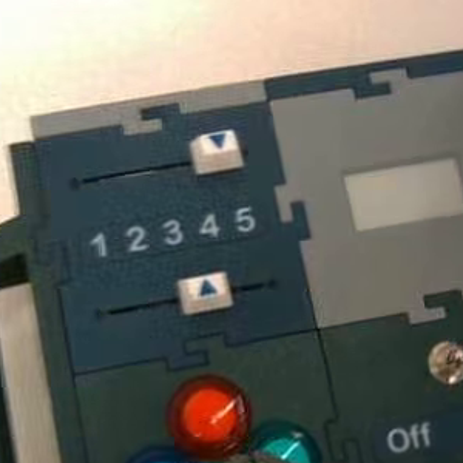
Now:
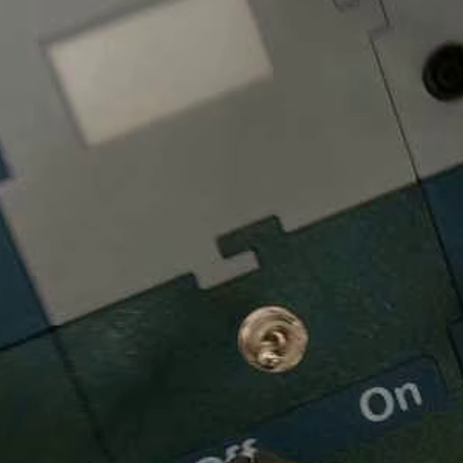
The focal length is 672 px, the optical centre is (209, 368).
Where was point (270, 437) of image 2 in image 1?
[439, 424]
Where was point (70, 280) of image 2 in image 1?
[333, 302]
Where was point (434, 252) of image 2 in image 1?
out of view
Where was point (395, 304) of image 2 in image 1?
out of view
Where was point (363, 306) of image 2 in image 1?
out of view
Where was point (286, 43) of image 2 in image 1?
out of view
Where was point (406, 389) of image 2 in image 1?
out of view
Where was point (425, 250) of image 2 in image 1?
out of view
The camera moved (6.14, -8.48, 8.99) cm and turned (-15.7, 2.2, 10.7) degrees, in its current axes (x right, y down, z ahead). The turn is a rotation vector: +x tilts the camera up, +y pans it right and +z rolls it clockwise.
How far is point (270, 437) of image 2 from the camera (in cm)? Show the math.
In image 1: (439, 424)
Lens distortion: small
Without the rotation = (439, 424) rotated by (15.7, -2.2, -10.7) degrees = (405, 197)
Parallax in y = 197 - 437 = -240 px
Pixels from centre = 197 - 368 = -171 px
Depth = (focal length * move down - pixels from centre * move ahead) / parallax = (672 * (-8.48) - (-171) * 8.99) / (-240) = (-5698.56 - (-1537.29)) / (-240) = -4161.27 / (-240) = 17.3 cm
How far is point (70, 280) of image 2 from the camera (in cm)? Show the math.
In image 1: (333, 302)
Lens distortion: small
Without the rotation = (333, 302) rotated by (15.7, -2.2, -10.7) degrees = (281, 86)
Parallax in x = 281 - 70 = 211 px
Pixels from centre = 281 - 209 = 72 px
Depth = (focal length * move right - pixels from centre * move ahead) / parallax = (672 * 6.14 - 72 * 8.99) / 211 = (4126.08 - 647.28) / 211 = 3478.8 / 211 = 16.5 cm
